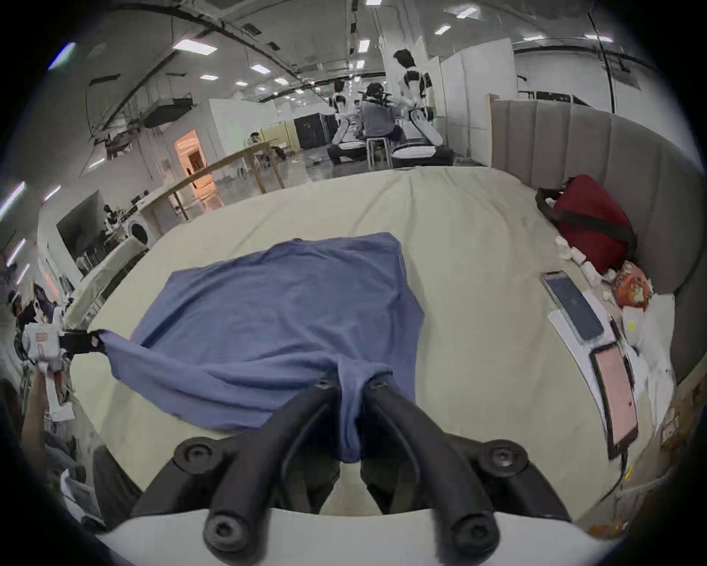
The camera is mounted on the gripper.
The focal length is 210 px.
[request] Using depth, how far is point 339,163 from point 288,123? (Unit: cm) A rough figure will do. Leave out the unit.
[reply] 456
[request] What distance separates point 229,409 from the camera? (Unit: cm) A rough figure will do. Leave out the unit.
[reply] 18
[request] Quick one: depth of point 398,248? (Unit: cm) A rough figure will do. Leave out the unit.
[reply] 36
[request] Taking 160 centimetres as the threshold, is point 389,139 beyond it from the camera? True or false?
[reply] True
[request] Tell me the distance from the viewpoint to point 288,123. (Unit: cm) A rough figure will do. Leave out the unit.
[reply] 561
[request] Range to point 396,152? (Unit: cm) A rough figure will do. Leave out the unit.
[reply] 205
